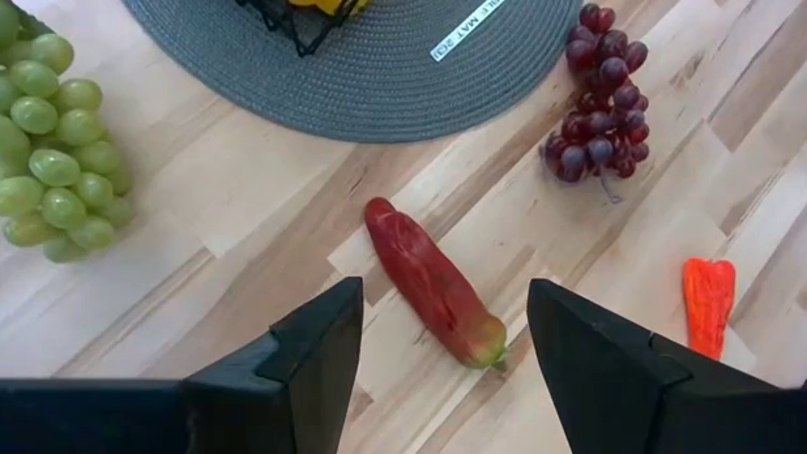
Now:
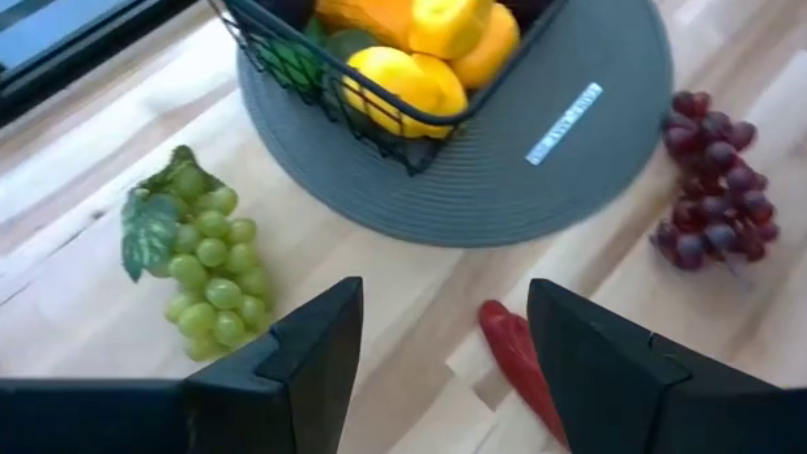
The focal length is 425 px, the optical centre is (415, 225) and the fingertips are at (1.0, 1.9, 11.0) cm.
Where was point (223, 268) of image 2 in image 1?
[54, 137]
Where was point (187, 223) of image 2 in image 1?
out of view
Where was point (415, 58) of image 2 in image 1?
out of view
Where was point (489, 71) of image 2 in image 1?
out of view
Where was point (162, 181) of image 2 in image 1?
out of view
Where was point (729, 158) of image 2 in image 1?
[620, 74]
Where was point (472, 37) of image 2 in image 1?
out of view
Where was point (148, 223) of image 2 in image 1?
out of view
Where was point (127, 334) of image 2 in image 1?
out of view
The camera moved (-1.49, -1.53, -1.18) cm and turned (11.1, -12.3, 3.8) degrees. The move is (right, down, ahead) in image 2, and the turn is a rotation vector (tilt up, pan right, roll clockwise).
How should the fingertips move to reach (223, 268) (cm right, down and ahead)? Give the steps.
In image 1: (54, 137)
Lens distortion: small, but there's too little parallax to triangulate reliably
Estimated depth ≈ 25.5 cm
Right of the camera = (x - centre x) · depth / focal length = (223 - 415) · 25.5 / 425 = -11.5 cm
Down from the camera = (y - centre y) · depth / focal length = (268 - 225) · 25.5 / 425 = 2.6 cm
Offset = (right, down, depth) - fingertips = (-11.5, 2.6, 25.5) - (1.0, 1.9, 11.0) = (-12.5, 0.7, 14.5) cm
Between the fingers? no
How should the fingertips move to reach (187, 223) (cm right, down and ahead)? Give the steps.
In image 1: out of view, so can't triangulate
Estimated depth ≈ 25.3 cm
Right of the camera = (x - centre x) · depth / focal length = (187 - 415) · 25.3 / 425 = -13.6 cm
Down from the camera = (y - centre y) · depth / focal length = (223 - 225) · 25.3 / 425 = -0.1 cm
Offset = (right, down, depth) - fingertips = (-13.6, -0.1, 25.3) - (1.0, 1.9, 11.0) = (-14.6, -2.0, 14.3) cm
Between the fingers? no
